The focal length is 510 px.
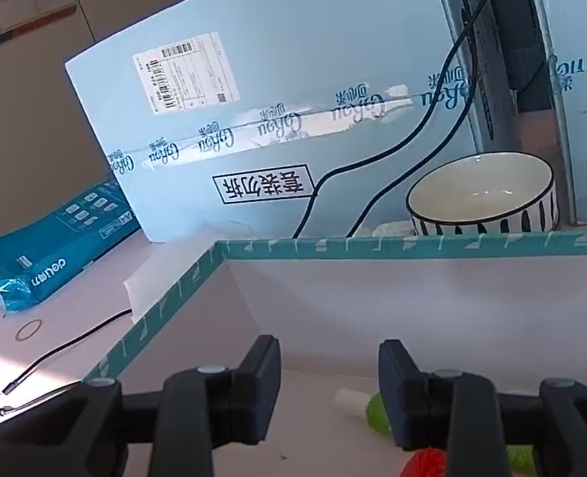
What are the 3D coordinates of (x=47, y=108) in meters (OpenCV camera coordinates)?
(-1.048, -0.537, 1.941)

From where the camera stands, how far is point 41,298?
654 millimetres

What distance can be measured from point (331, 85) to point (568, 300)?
0.908ft

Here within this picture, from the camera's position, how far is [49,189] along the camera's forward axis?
1.944m

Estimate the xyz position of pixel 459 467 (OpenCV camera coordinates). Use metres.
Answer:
(0.022, 0.032, 0.063)

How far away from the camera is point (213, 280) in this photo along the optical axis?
325 mm

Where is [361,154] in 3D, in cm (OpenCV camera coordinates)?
(6.0, -7.4, 45.0)

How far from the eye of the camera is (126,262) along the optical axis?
26.17 inches

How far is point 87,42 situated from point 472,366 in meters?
2.330

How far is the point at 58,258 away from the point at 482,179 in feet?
1.878

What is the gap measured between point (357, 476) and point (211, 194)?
384mm

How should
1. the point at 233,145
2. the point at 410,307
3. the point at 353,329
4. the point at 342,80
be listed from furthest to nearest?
1. the point at 233,145
2. the point at 342,80
3. the point at 353,329
4. the point at 410,307

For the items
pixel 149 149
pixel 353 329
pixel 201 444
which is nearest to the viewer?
pixel 201 444

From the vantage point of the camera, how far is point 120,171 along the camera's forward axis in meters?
0.637

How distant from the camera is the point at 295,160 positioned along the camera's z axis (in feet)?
1.616

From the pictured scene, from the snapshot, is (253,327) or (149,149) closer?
(253,327)

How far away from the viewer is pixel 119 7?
2.271 meters

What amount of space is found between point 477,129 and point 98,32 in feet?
7.422

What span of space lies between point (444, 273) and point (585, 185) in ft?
0.659

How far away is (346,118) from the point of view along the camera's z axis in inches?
17.16

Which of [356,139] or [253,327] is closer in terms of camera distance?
[253,327]

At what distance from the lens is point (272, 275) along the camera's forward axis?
0.320 meters

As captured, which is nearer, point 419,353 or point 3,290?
point 419,353
